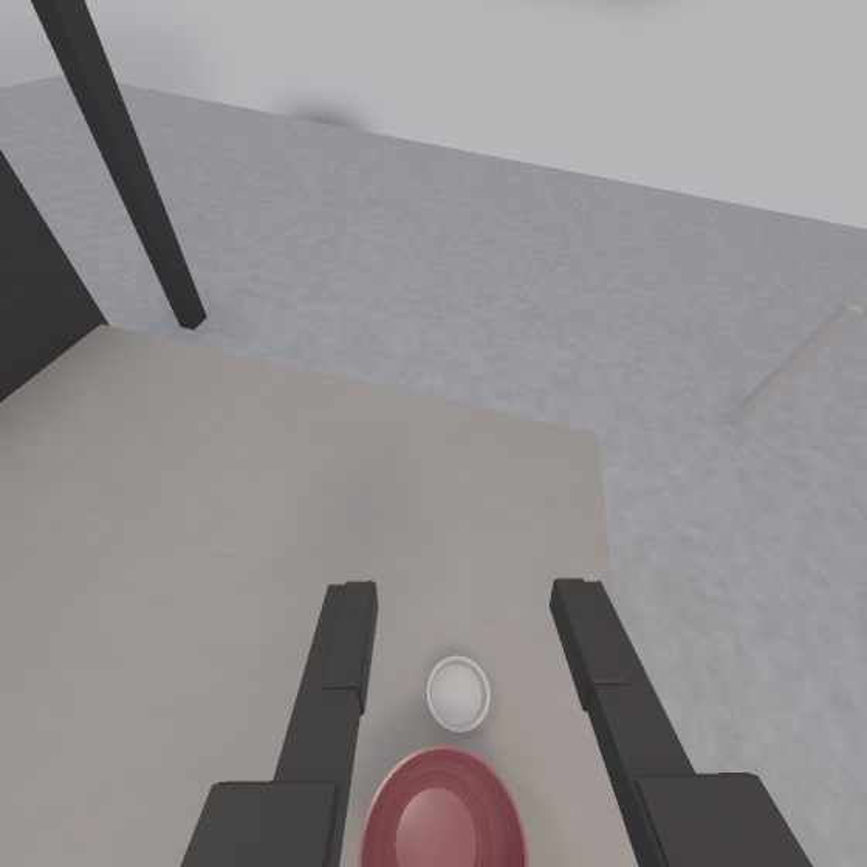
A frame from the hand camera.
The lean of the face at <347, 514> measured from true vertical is 90 deg.
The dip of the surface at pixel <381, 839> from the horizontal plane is 50 deg.
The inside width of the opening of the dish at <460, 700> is 5 centimetres.
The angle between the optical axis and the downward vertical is 40 deg.
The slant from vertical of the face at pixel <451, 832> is 90 deg.
